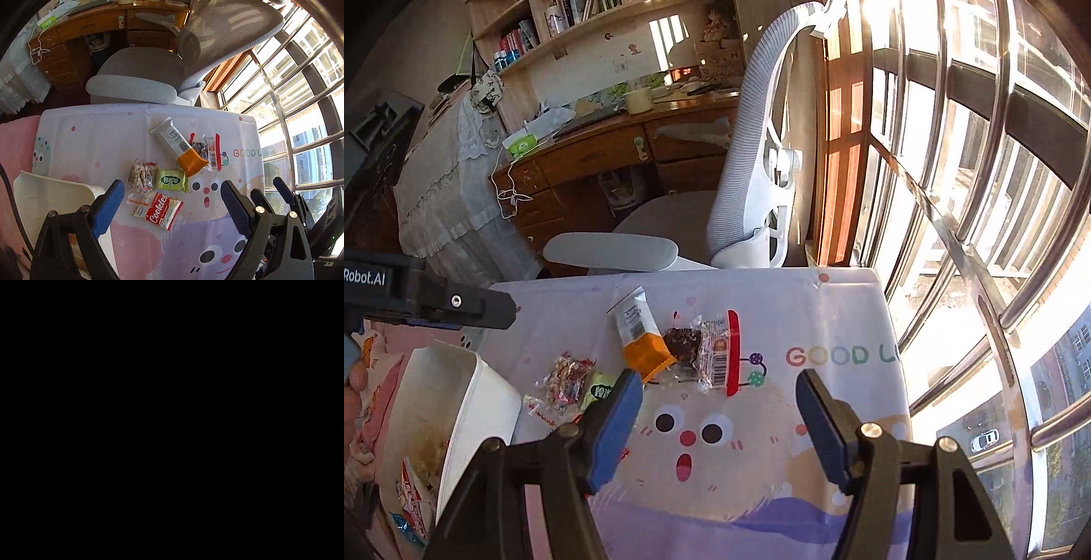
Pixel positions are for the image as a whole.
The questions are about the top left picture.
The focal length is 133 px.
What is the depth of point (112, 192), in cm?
9.3
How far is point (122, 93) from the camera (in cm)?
27.5
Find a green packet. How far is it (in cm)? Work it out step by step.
Pixel: (172, 180)
Edges: (155, 178), (185, 180)
Span in the image = √((185 − 155)² + (180 − 178)²) = 30 px
True span ≈ 5.9 cm
Depth = focal length × true span / span in the image = 133 × 5.9 / 30 = 26.2 cm
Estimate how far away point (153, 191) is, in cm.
24.2
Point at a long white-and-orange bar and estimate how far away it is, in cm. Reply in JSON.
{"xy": [178, 146], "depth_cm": 25.2}
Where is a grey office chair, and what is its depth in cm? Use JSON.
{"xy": [133, 88], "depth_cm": 28.2}
